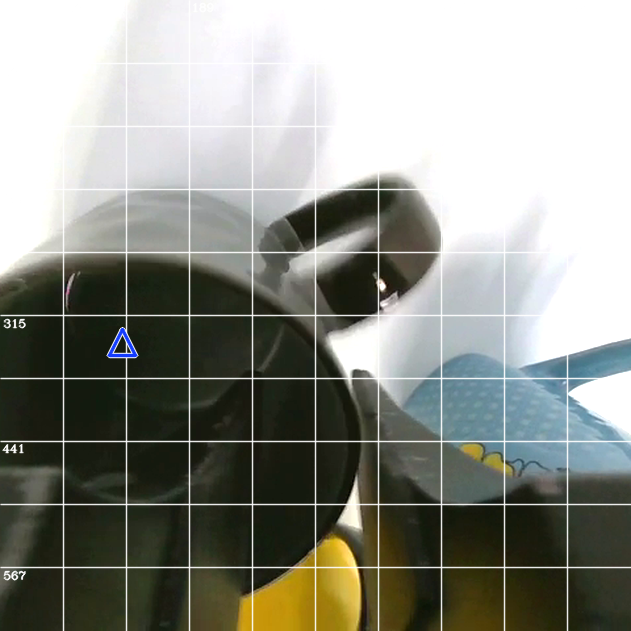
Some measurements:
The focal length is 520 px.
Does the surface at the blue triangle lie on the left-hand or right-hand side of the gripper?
Left
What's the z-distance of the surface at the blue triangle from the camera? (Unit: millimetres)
About 173 millimetres
